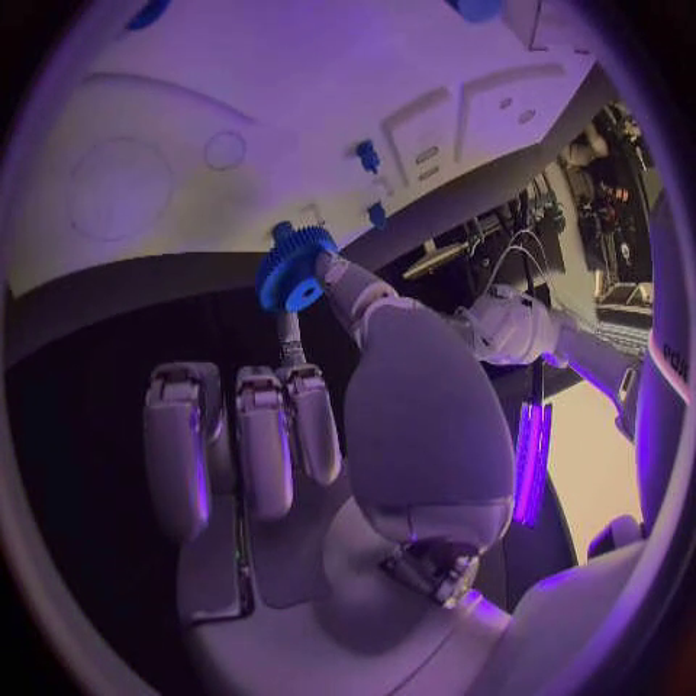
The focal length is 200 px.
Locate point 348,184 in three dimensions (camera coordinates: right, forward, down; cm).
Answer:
(0.6, 17.1, -13.2)

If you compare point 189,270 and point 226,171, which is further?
point 189,270

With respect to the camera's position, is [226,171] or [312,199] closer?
[226,171]

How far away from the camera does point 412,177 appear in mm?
190

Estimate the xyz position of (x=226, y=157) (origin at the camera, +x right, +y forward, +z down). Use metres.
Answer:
(-0.068, 0.081, -0.090)

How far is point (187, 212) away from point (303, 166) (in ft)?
0.296

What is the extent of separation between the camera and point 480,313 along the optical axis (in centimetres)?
23.9

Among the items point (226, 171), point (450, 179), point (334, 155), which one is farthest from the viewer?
point (450, 179)

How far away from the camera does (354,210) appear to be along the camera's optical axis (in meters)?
0.227

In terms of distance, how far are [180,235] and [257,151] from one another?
8.3cm

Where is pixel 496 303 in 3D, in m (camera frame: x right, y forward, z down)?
(0.227, 0.234, -0.053)

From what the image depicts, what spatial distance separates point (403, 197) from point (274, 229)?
181 millimetres

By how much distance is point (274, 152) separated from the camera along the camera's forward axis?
0.098 m

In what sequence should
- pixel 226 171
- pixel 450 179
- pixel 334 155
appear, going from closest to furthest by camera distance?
pixel 226 171, pixel 334 155, pixel 450 179

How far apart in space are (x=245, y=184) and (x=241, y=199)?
0.014 meters

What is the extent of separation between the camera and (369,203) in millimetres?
223

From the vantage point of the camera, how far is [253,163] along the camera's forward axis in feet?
0.318

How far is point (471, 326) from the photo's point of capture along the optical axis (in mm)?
238

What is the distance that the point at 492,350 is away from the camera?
0.215 metres

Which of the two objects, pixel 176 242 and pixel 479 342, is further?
pixel 479 342

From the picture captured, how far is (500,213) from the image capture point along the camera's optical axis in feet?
1.679

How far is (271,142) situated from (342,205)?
12.7 centimetres

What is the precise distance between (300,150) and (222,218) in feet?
0.251
